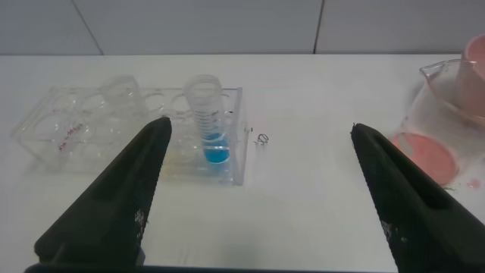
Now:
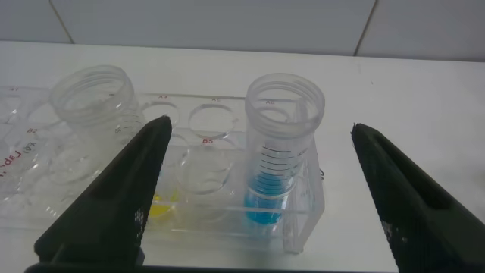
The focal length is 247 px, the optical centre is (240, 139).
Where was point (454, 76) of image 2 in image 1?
[387, 66]
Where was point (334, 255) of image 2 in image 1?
[262, 184]
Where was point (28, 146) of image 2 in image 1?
[80, 123]
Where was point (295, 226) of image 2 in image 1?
[240, 168]
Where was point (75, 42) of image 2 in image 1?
[104, 53]
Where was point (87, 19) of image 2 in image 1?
[112, 36]
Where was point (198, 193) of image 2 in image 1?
[177, 144]
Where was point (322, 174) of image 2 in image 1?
[266, 138]
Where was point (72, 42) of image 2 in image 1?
[102, 53]
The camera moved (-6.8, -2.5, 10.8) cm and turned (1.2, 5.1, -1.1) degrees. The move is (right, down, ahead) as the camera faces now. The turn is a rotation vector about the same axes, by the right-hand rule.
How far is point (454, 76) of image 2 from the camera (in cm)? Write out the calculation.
Same point in image 1: (387, 66)
Lens distortion: small
With the camera's turn undone = (387, 66) rotated by (-1.2, -5.1, 1.1) degrees = (359, 77)
Disparity in x = 359 - 454 = -95 px
Pixels from centre = 359 - 240 = 119 px
Depth = (focal length · move right - pixels from centre · move ahead) / disparity = (247 · (-6.8) - 119 · 10.8) / (-95) = (-1679.6 - 1285.2) / (-95) = -2964.8 / (-95) = 31.2 cm
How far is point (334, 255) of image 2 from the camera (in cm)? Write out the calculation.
Same point in image 1: (262, 184)
Lens distortion: small
With the camera's turn undone = (262, 184) rotated by (-1.2, -5.1, 1.1) degrees = (239, 189)
Disparity in x = 239 - 334 = -95 px
Pixels from centre = 239 - 240 = -1 px
Depth = (focal length · move right - pixels from centre · move ahead) / disparity = (247 · (-6.8) - (-1) · 10.8) / (-95) = (-1679.6 - (-10.8)) / (-95) = -1668.8 / (-95) = 17.6 cm
